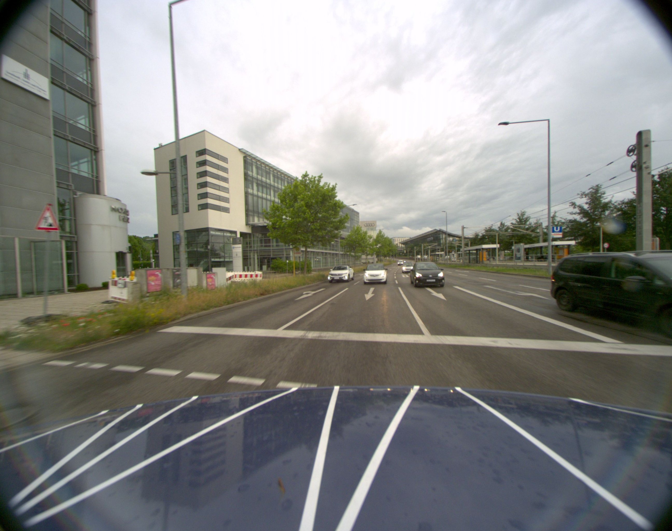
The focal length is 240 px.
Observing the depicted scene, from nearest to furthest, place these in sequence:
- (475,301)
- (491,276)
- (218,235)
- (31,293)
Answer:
(475,301) → (31,293) → (491,276) → (218,235)

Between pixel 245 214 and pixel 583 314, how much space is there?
4663 cm

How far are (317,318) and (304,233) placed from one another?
18.3m

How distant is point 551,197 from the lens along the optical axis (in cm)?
1680

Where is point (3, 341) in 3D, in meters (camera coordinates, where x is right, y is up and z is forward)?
(-7.40, -1.61, 5.23)

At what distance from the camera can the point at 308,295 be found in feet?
42.4

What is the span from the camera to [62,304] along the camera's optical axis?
10.2 metres

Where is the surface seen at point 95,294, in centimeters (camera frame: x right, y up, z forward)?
(-1346, -147, 1313)

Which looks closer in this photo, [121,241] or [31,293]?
[31,293]

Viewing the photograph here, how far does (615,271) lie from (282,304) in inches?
397

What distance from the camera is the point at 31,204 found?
13.6 m

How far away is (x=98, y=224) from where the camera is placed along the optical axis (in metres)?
17.1

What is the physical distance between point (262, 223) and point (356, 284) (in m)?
32.4

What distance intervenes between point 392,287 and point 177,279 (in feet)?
39.0

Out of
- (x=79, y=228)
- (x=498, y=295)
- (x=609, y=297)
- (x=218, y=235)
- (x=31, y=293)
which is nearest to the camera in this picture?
(x=609, y=297)

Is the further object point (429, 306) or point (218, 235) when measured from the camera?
point (218, 235)

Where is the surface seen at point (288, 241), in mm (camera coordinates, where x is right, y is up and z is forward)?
(-4907, 2618, 23539)

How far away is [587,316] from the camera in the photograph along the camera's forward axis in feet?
22.1

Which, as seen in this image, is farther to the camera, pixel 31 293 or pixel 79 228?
pixel 79 228

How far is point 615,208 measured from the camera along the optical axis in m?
36.1

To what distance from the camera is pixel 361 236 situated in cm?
4701

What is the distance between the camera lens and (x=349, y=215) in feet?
73.7

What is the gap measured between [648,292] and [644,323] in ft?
2.12
